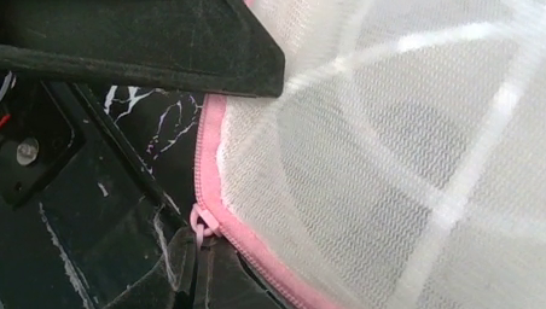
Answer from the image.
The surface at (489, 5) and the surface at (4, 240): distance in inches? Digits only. 12.3
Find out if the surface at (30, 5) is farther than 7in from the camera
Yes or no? no
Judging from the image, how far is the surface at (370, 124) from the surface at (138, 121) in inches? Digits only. 7.9
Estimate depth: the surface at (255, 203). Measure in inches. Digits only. 5.4
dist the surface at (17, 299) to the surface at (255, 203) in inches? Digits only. 9.6
